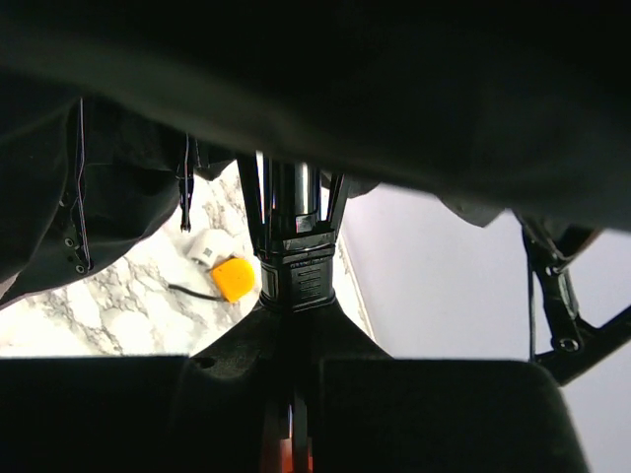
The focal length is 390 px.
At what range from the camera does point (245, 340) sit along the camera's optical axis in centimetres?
8.7

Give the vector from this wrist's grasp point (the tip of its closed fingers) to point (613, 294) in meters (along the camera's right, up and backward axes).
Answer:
(0.329, -0.041, -0.270)

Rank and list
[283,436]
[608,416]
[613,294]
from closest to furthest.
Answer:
1. [283,436]
2. [613,294]
3. [608,416]

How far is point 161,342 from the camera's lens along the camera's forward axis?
0.515 metres

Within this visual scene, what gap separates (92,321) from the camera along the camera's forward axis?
1.551ft

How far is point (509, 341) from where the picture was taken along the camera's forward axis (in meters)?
0.528

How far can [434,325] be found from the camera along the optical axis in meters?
0.622

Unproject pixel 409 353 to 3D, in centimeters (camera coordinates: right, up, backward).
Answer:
(16.2, -20.3, -68.4)

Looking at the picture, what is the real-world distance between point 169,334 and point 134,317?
5.0 centimetres

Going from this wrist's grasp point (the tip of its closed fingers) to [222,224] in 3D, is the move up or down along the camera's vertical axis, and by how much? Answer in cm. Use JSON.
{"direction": "up", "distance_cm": 4.1}

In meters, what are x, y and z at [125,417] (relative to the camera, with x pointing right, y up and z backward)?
(-0.015, -0.014, -0.031)

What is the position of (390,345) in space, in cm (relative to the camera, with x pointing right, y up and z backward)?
(13.4, -19.8, -71.5)

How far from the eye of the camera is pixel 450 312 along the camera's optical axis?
23.34 inches

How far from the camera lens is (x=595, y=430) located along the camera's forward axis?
0.469 metres

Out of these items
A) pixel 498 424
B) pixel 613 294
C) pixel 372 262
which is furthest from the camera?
pixel 372 262

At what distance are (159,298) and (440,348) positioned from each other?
43.7 cm

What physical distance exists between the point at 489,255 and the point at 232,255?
36.1 centimetres

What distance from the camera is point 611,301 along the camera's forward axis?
16.60 inches

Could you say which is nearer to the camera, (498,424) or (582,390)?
(498,424)

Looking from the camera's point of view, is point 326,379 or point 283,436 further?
point 283,436

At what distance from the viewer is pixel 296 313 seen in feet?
0.342

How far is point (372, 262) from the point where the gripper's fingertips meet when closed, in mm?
555

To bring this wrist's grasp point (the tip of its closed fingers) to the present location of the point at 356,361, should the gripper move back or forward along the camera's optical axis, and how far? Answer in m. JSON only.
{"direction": "back", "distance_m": 0.115}

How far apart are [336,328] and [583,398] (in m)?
0.526

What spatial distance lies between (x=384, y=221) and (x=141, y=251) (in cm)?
37.2

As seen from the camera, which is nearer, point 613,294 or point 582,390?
point 613,294

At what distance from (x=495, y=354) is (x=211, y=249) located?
1.407ft
